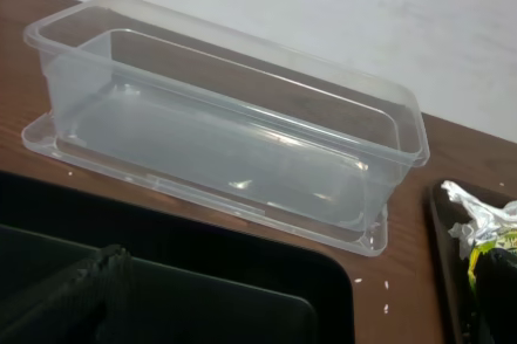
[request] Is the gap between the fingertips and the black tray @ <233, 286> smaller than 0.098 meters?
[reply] no
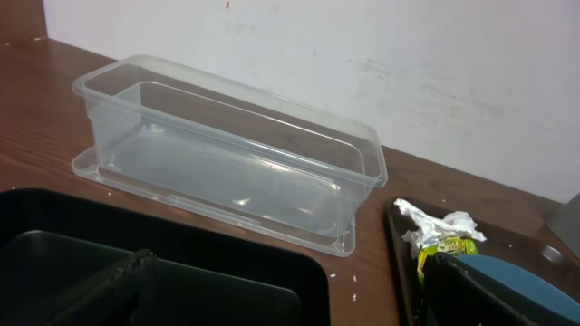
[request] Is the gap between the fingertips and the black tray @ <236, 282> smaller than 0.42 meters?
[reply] yes
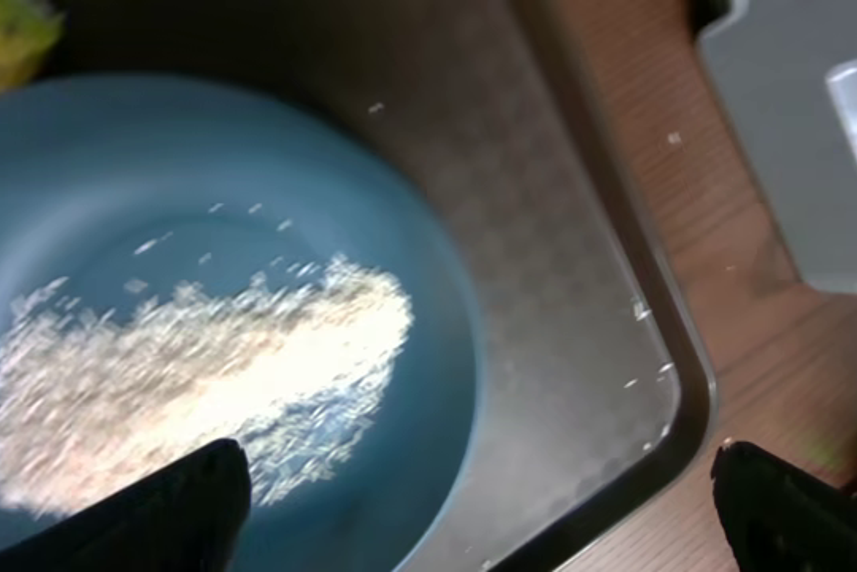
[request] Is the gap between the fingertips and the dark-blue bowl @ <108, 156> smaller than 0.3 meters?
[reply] yes
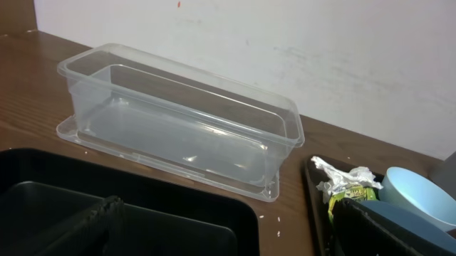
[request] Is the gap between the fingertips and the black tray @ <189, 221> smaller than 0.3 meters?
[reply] yes
